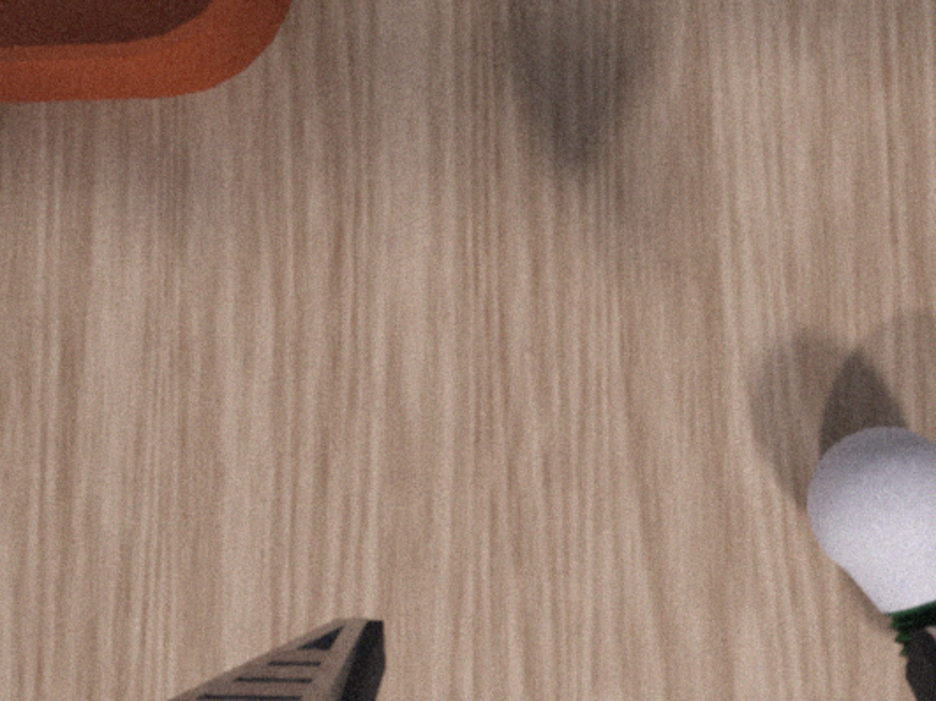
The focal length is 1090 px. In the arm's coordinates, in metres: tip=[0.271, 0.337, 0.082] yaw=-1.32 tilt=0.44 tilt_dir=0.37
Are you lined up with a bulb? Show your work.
Bulb: pixel (898, 527)
Going straight down, the gripper lands at: (643, 604)
Offset right in the image ≈ 0.045 m
Offset up in the image ≈ 0.017 m
Image right, in the arm's axes = (cos(yaw), sin(yaw)) = (cos(-1.32), sin(-1.32)) = (0.248, -0.969)
Image up, in the arm's axes = (-sin(yaw), cos(yaw)) = (0.969, 0.248)
Move = offset right × image right + offset up × image up = 0.045 × (0.248, -0.969) + 0.017 × (0.969, 0.248) = (0.028, -0.039) m
Goal = tip + move = (0.271, 0.337) + (0.028, -0.039) = (0.299, 0.298) m
Distance to move = √(0.028² + (-0.039)²) = 0.048 m
Lined up (within 0.02 m)? 0.048 ≥ 0.02, so no
